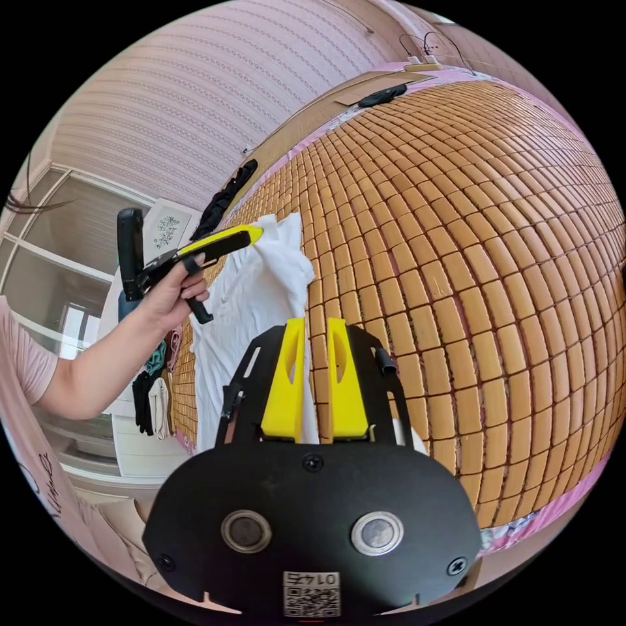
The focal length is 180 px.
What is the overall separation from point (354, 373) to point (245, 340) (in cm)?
29.2

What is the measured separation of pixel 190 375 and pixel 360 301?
60.2 cm

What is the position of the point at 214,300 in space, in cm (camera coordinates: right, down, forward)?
(-27.7, -5.5, 47.7)

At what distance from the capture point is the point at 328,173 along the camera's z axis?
0.993ft

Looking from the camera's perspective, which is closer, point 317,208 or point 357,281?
point 357,281

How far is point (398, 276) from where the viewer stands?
0.593 feet

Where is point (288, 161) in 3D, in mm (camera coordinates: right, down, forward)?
(-75, -518, 463)

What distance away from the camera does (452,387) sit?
0.411 feet

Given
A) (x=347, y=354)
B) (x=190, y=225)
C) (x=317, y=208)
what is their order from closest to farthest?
1. (x=347, y=354)
2. (x=317, y=208)
3. (x=190, y=225)

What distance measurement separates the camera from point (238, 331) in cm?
35.3

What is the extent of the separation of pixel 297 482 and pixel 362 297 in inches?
7.46

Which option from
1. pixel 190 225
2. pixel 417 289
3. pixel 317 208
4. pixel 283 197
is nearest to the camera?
pixel 417 289

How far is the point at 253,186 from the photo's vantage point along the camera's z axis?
60.5 cm

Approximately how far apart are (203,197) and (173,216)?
335 mm

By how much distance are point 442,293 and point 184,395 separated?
2.540 feet

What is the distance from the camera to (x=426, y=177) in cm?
17.1

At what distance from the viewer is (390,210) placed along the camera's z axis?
201mm

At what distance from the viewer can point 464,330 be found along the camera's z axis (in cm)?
12.8

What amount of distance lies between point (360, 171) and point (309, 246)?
0.167 meters

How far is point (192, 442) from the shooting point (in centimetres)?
46.2

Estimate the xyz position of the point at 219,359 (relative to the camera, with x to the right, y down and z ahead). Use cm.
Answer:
(-20.9, 8.9, 37.9)

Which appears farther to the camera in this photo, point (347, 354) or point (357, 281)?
point (357, 281)

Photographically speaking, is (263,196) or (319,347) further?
(263,196)
